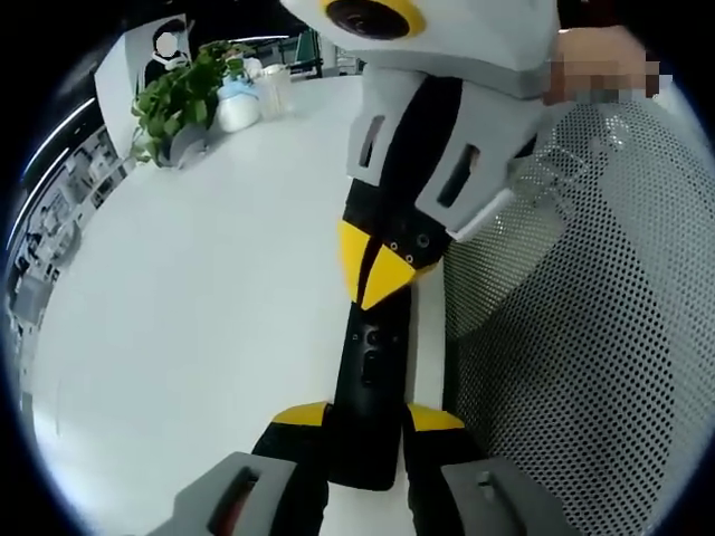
- the slim black remote at x=368, y=385 camera range: 12.6 cm
- the wide white table at x=191, y=290 camera range: 17.5 cm
- the point at x=354, y=247 camera range: 12.7 cm
- the point at x=473, y=123 camera range: 6.8 cm
- the point at x=194, y=158 camera range: 35.4 cm
- the point at x=384, y=92 camera range: 8.5 cm
- the point at x=327, y=134 or the point at x=355, y=257 farther away: the point at x=327, y=134
